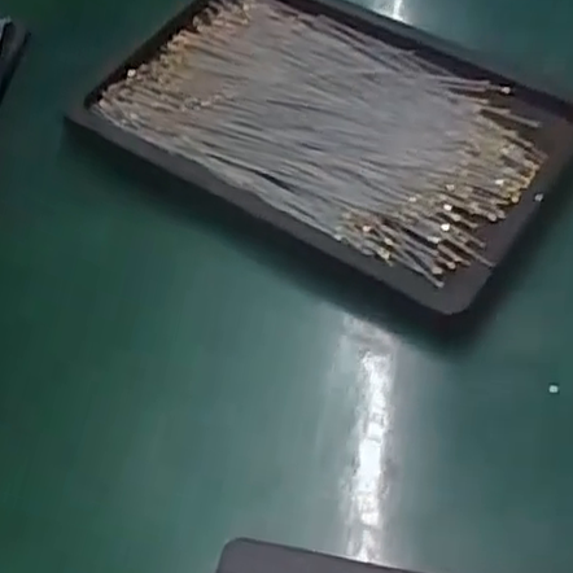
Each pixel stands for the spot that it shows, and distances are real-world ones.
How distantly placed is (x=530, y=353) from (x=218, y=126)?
0.647 feet

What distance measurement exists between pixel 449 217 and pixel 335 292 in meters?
0.066

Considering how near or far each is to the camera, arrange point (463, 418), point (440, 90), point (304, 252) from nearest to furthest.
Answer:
point (463, 418) → point (304, 252) → point (440, 90)

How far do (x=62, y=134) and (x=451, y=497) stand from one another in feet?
0.891

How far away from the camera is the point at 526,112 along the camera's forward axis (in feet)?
1.519

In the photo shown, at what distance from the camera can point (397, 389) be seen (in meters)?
0.394

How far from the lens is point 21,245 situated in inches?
17.92

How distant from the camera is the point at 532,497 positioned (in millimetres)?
369

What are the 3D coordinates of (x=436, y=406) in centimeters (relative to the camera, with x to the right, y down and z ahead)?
(6.4, 5.1, 39.0)

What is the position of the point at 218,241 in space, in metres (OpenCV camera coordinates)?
(-0.032, -0.022, 0.439)

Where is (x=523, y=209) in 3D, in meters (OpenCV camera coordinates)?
(0.112, -0.036, 0.425)

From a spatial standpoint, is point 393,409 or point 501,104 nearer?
point 393,409

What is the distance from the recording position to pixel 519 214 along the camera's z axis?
1.391 feet

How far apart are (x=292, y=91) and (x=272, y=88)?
0.011 metres

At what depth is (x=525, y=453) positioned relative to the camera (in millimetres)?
377

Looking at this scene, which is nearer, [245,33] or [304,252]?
[304,252]

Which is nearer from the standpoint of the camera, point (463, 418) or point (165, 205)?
point (463, 418)

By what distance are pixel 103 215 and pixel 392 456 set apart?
0.184 meters

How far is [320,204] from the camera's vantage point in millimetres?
442

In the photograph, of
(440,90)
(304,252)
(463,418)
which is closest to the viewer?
(463,418)

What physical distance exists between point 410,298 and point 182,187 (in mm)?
126

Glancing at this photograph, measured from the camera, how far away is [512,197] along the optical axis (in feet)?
1.432

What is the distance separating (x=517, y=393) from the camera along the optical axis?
1.281ft
